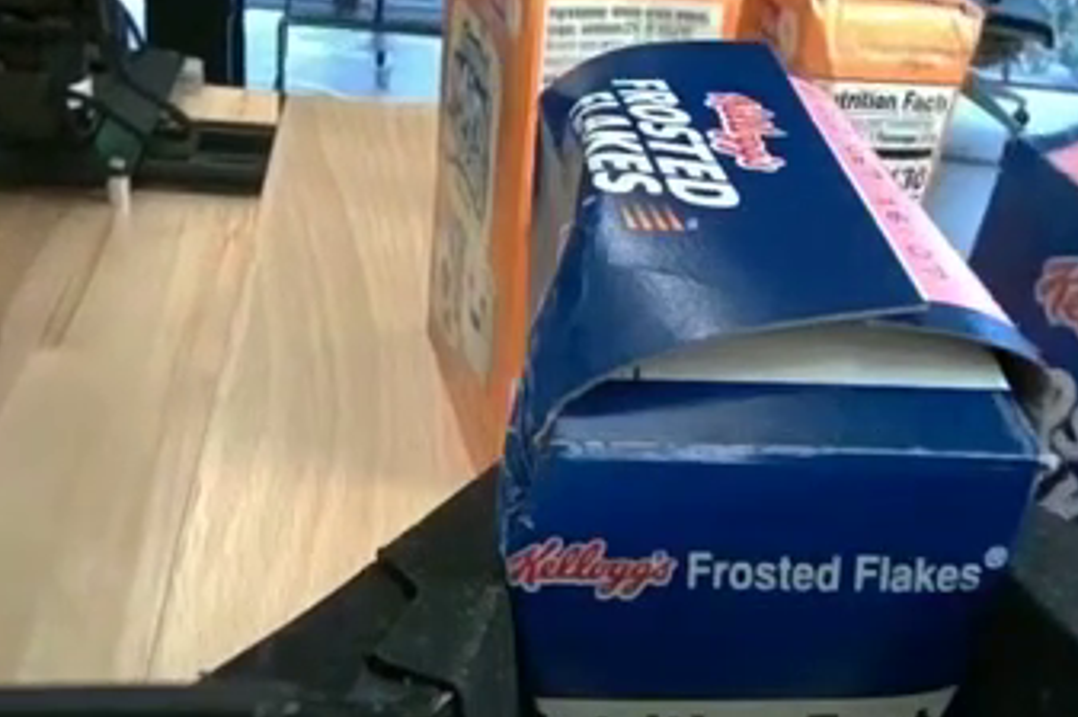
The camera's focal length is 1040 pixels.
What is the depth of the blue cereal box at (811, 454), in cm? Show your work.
True size: about 3.6 cm
Edges: (507, 450), (1034, 458)
Apparent size = sqrt((1034 - 507)^2 + (458 - 450)^2) = 527 px
Depth = focal length * true size / apparent size = 1040 * 3.6 / 527 = 7.1 cm
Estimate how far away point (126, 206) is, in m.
0.62
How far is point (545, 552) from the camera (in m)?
0.07
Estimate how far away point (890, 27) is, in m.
0.20
